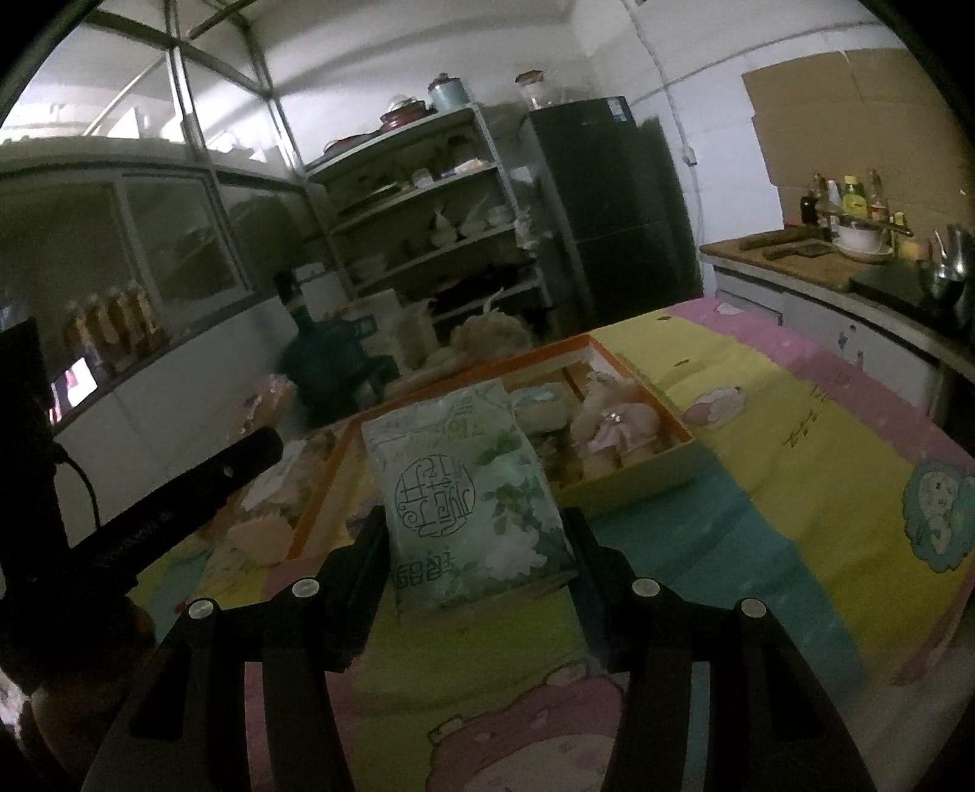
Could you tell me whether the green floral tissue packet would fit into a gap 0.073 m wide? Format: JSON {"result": true}
